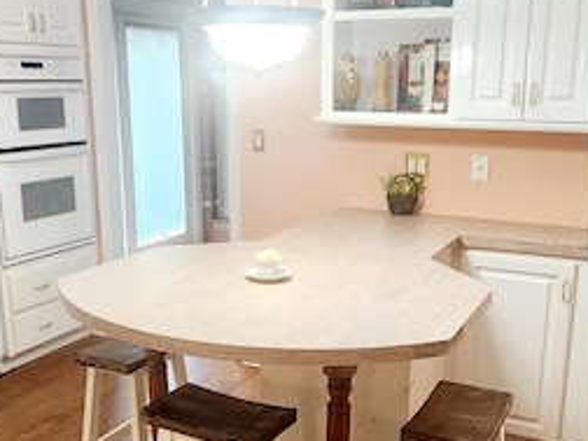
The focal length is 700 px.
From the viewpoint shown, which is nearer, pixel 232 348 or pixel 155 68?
pixel 232 348

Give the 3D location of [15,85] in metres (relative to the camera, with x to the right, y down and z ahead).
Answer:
(-1.34, -0.65, 3.74)

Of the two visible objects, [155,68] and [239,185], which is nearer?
[239,185]

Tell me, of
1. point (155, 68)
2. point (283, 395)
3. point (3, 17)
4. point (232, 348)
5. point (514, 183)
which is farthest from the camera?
point (155, 68)

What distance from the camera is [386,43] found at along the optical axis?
3.28 m

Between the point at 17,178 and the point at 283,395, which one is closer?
the point at 283,395

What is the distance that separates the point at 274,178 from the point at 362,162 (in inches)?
20.1

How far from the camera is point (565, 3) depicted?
8.51ft

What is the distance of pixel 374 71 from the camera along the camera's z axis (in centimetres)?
321

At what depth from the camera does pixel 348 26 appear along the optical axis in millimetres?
3300

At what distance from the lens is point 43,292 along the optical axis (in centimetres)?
398

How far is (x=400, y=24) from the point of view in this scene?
127 inches

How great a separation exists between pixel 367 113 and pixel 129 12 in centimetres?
263

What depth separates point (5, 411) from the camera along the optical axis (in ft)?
11.1

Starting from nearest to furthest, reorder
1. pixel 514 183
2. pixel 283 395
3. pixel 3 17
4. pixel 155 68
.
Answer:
pixel 283 395
pixel 514 183
pixel 3 17
pixel 155 68

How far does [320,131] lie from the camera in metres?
3.53

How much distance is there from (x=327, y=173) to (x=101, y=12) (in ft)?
5.24

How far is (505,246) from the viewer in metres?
2.68

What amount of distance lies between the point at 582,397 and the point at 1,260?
2857 millimetres

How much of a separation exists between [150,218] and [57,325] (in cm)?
173

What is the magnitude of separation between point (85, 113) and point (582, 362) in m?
2.99

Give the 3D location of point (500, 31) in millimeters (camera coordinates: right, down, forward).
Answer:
(817, -740, 2741)

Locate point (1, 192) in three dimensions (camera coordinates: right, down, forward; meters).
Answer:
(-1.40, -0.12, 3.70)
